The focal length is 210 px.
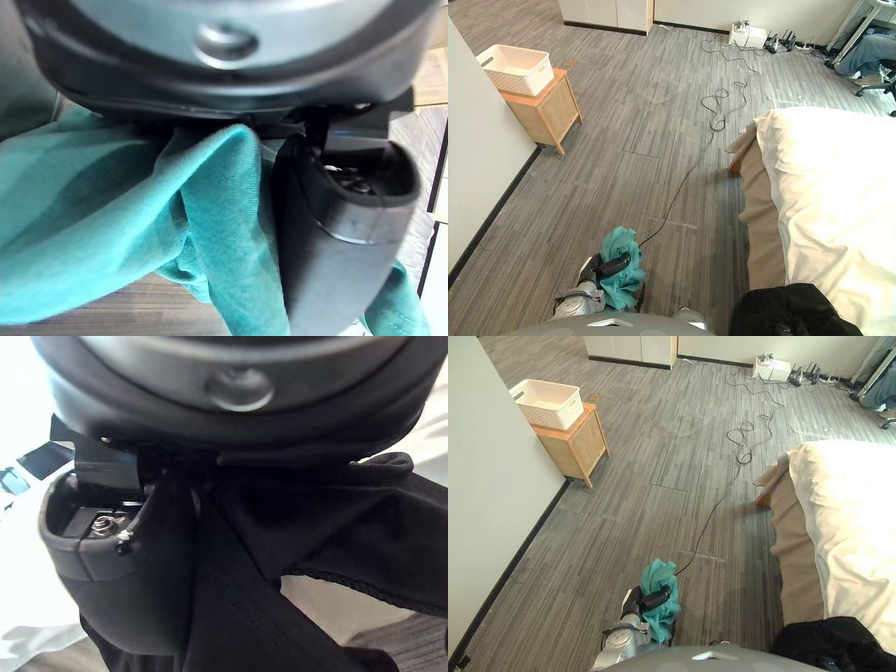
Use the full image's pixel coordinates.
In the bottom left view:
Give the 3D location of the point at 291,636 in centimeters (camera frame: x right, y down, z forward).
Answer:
(1.8, 3.8, 6.2)

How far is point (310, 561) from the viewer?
0.08m

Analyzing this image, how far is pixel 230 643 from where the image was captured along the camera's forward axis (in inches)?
2.45

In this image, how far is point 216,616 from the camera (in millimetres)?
65

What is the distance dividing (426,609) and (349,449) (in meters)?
0.07

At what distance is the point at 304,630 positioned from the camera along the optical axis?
0.06m

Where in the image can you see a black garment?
(336, 517)

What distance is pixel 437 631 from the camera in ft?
0.35

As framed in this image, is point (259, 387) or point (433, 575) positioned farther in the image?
point (433, 575)

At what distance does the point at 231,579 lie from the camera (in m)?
0.07

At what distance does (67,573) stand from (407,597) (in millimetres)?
114

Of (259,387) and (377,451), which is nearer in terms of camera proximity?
(259,387)

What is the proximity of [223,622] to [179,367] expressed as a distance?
0.07m

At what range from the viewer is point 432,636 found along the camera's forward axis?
0.358 ft

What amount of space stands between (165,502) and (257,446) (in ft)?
0.10

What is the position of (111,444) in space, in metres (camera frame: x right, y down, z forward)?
(-0.032, -0.017, 0.058)

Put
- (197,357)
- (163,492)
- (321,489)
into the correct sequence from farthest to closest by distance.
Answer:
1. (321,489)
2. (163,492)
3. (197,357)

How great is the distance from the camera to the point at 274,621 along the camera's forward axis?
0.06m
